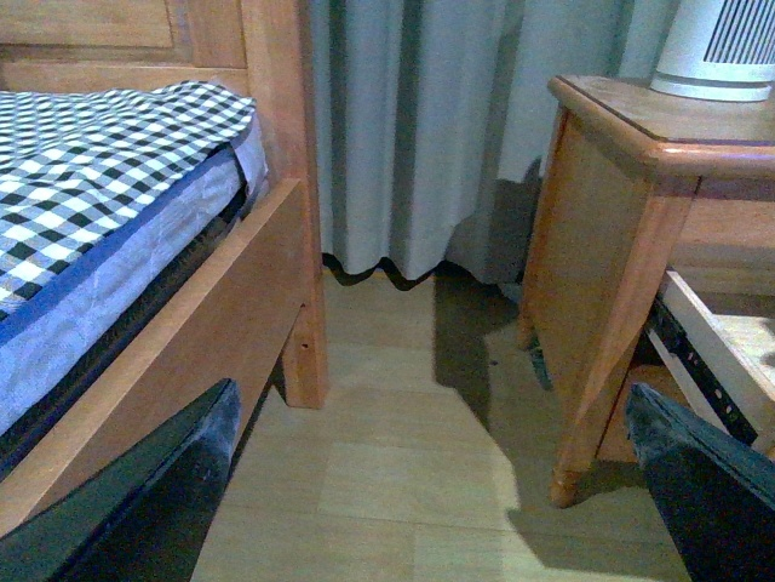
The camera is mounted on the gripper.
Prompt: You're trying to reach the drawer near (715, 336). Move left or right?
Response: right

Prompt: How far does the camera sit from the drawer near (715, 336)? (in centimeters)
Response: approximately 36.6 centimetres

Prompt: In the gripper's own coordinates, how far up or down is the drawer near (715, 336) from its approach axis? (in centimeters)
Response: down 13.9 centimetres

